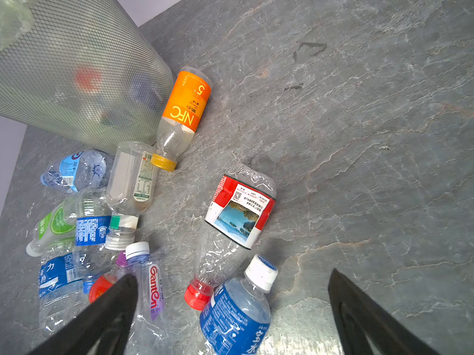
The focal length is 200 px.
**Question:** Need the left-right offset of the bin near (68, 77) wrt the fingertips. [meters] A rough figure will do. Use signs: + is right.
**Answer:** -0.20

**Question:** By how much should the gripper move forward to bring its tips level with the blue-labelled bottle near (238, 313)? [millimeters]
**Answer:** 52

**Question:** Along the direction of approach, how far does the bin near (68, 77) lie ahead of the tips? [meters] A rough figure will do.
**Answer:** 0.21

